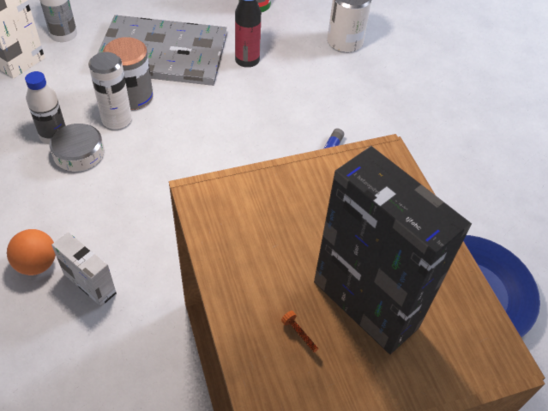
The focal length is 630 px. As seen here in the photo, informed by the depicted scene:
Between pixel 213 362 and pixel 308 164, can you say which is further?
pixel 213 362

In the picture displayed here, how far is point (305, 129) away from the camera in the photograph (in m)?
1.129

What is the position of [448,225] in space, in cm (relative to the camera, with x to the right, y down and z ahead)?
(12.6, 1.4, 45.5)

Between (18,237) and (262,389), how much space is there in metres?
0.499

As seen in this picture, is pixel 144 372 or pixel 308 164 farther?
pixel 144 372

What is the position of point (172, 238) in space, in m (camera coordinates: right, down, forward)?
(-0.157, 0.050, 0.973)

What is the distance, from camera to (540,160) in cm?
111.0

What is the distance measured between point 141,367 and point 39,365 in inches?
5.28

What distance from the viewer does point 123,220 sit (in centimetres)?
98.9

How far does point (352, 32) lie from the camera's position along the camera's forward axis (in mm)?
1224

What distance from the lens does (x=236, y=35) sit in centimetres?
118.2

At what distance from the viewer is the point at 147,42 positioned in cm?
123.1

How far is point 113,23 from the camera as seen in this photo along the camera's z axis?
126.2cm

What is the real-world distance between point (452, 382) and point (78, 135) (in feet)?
2.432

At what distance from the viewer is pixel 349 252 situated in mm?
532

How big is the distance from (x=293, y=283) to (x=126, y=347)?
0.350 metres
